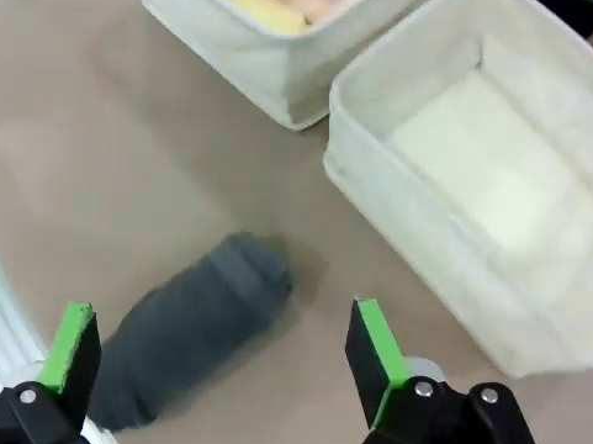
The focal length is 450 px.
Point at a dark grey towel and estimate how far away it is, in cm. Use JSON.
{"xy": [194, 321], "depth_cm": 31.5}
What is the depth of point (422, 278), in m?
0.361
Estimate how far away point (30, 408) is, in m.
0.086
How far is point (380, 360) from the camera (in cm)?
10.5
